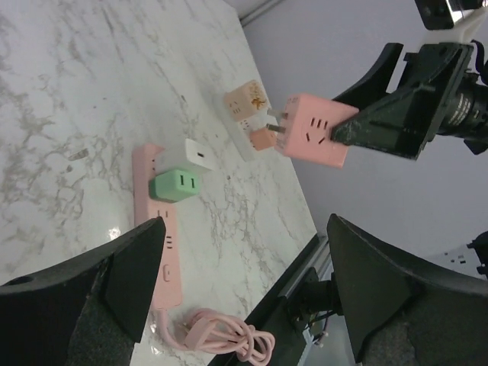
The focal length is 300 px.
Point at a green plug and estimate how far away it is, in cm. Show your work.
Location: (173, 186)
Edge pixels: (149, 186), (199, 186)
Span in the image = 199 − 149 = 50 px
Real span ≈ 5.9 cm
Depth = focal length × real span ÷ span in the image = 300 × 5.9 ÷ 50 = 35.4 cm
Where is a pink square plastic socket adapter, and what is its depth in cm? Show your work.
Location: (309, 121)
Edge pixels: (307, 160), (323, 98)
Span in the image = √((323 − 307)² + (160 − 98)²) = 64 px
Real span ≈ 5.7 cm
Depth = focal length × real span ÷ span in the image = 300 × 5.7 ÷ 64 = 26.7 cm
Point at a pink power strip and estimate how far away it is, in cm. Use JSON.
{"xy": [166, 296], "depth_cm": 33.4}
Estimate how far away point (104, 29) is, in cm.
41.5
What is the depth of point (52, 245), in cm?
27.7
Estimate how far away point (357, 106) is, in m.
0.329
